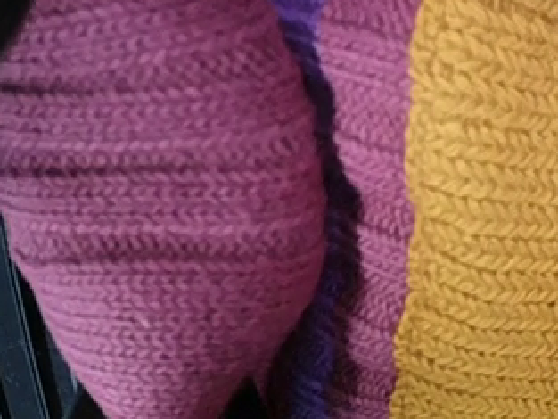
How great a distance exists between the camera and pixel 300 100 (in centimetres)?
6.1

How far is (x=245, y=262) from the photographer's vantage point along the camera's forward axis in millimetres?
61

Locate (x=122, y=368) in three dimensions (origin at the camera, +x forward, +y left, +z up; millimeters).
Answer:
(62, 16, -17)

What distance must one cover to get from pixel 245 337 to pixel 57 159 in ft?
0.089

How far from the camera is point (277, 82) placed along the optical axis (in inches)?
2.33

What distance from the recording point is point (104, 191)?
60 mm

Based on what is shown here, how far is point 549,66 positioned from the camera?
53mm

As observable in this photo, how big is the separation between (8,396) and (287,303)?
129 mm

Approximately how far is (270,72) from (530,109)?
0.025m

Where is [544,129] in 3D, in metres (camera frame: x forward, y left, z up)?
(0.055, -0.026, 0.007)

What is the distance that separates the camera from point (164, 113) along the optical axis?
57mm

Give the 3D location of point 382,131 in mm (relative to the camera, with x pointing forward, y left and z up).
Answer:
(61, -11, 8)

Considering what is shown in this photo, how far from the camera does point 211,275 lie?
61 millimetres

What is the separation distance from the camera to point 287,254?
6.3 cm

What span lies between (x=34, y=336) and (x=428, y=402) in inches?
4.22

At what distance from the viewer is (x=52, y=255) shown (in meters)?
0.062
